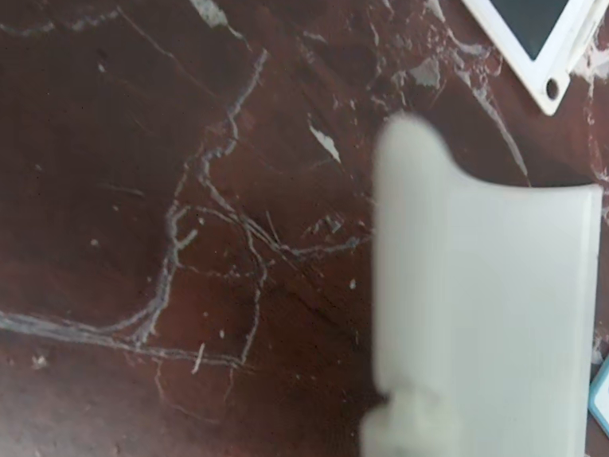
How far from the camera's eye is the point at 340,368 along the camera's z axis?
0.647 ft

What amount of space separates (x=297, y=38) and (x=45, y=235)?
9.3 centimetres

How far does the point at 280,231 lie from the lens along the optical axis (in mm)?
187

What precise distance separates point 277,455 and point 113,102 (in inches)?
4.57

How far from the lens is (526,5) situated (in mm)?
218

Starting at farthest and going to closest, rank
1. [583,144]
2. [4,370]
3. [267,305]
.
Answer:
1. [583,144]
2. [267,305]
3. [4,370]

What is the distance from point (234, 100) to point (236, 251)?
0.142 ft

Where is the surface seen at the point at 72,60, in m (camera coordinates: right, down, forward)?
(-0.058, -0.039, 0.165)

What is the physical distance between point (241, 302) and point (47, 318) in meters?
0.053

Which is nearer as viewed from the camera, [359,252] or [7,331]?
[7,331]

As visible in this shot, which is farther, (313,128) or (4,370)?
(313,128)

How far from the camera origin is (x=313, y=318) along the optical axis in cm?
19.3

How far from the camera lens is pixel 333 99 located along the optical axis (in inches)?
7.61

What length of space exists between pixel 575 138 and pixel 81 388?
0.221 meters

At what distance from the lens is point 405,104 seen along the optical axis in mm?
205

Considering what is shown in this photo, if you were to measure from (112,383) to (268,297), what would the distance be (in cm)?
5.2

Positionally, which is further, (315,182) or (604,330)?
(604,330)

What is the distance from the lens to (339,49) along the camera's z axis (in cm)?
19.4

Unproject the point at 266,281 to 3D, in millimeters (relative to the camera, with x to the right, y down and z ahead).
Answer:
(-11, 17, 186)

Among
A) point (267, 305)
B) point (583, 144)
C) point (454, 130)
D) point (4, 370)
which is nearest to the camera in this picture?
point (4, 370)

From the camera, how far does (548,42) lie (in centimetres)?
22.3

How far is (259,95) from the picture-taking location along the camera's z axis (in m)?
0.184

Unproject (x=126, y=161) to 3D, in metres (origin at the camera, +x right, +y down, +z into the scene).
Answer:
(-0.048, -0.016, 0.170)
